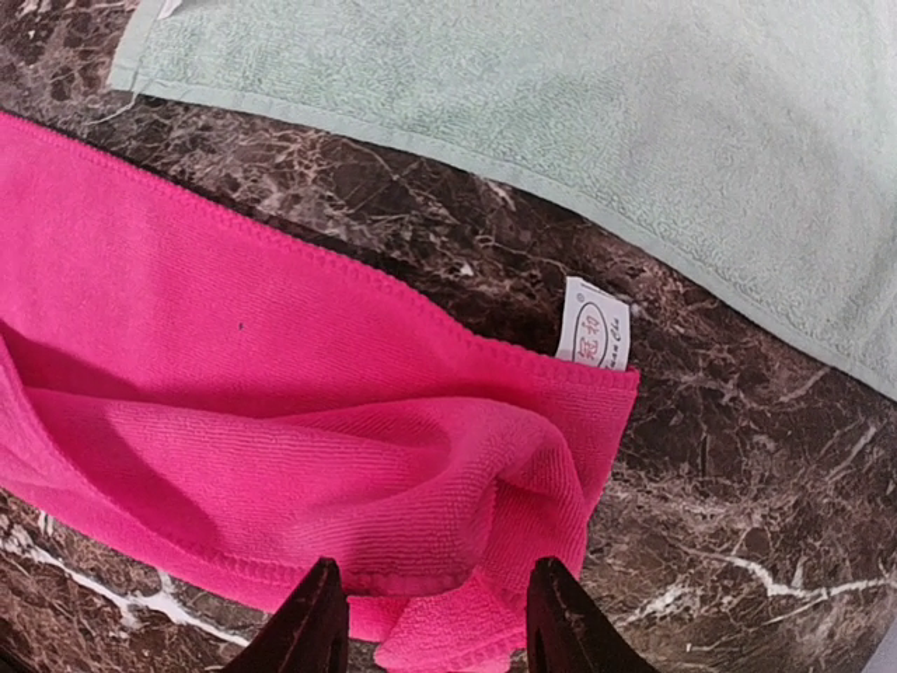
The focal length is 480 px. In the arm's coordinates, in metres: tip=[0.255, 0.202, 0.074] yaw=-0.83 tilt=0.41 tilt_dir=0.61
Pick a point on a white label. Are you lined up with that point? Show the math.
White label: at (596, 318)
Going straight down, the gripper lands at: (434, 560)
Gap right in the image ≈ 0.056 m
Gap up in the image ≈ 0.056 m
Image right, in the arm's axes = (cos(yaw), sin(yaw)) = (cos(-0.83), sin(-0.83)) = (0.675, -0.738)
Image up, in the arm's axes = (-sin(yaw), cos(yaw)) = (0.738, 0.675)
Move = gap right × image right + gap up × image up = 0.056 × (0.675, -0.738) + 0.056 × (0.738, 0.675) = (0.079, -0.004) m
Target = tip + move = (0.255, 0.202) + (0.079, -0.004) = (0.334, 0.198) m
Length of the move = √(0.079² + (-0.004)²) = 0.079 m
Lined up (within 0.02 m)? 0.079 ≥ 0.02, so no
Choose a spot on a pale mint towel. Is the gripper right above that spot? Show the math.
Pale mint towel: at (721, 132)
Going straight down, the gripper lands at: (434, 560)
Gap right in the image ≈ 0.112 m
Gap up in the image ≈ 0.127 m
Image right, in the arm's axes = (cos(yaw), sin(yaw)) = (cos(-0.83), sin(-0.83)) = (0.675, -0.738)
Image up, in the arm's axes = (-sin(yaw), cos(yaw)) = (0.738, 0.675)
Move = gap right × image right + gap up × image up = 0.112 × (0.675, -0.738) + 0.127 × (0.738, 0.675) = (0.169, 0.003) m
Target = tip + move = (0.255, 0.202) + (0.169, 0.003) = (0.424, 0.205) m
Length of the move = √(0.169² + 0.003²) = 0.169 m
Lined up (within 0.02 m)? 0.169 ≥ 0.02, so no
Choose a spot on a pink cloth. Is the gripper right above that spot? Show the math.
Pink cloth: at (238, 405)
Going straight down, the gripper lands at: (434, 560)
Gap right in the image ≈ -0.062 m
Gap up in the image ≈ 0.027 m
Image right, in the arm's axes = (cos(yaw), sin(yaw)) = (cos(-0.83), sin(-0.83)) = (0.675, -0.738)
Image up, in the arm's axes = (-sin(yaw), cos(yaw)) = (0.738, 0.675)
Move = gap right × image right + gap up × image up = -0.062 × (0.675, -0.738) + 0.027 × (0.738, 0.675) = (-0.022, 0.064) m
Target = tip + move = (0.255, 0.202) + (-0.022, 0.064) = (0.233, 0.266) m
Length of the move = √((-0.022)² + 0.064²) = 0.068 m
Lined up (within 0.02 m)? 0.068 ≥ 0.02, so no
